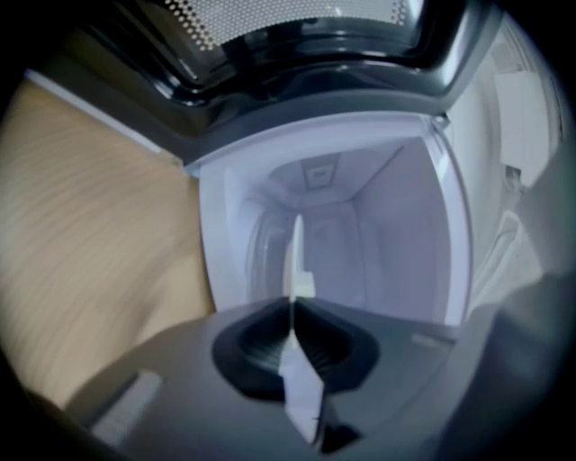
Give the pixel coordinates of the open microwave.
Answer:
(391, 235)

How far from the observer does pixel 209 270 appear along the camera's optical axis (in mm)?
106

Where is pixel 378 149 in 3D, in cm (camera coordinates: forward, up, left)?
(9.4, 6.9, -7.6)

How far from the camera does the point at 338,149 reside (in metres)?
0.099

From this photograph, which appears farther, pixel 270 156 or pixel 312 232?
pixel 312 232

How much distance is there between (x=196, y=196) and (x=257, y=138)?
84 millimetres

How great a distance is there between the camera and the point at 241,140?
0.090 m

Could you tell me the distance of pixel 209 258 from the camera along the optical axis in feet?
0.351

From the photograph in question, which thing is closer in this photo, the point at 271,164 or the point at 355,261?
the point at 271,164

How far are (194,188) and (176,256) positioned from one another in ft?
0.225

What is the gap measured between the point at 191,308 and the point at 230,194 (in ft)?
0.351

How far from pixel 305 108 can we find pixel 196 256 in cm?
15.0

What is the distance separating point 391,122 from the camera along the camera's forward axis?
75mm

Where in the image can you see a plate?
(294, 261)

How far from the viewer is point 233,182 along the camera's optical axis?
0.116 meters

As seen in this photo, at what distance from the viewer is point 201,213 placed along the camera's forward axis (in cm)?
11.0

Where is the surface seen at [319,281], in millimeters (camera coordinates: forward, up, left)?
(326, -132, -75)

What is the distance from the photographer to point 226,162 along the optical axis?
105 millimetres

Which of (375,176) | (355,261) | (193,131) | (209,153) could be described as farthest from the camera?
(355,261)
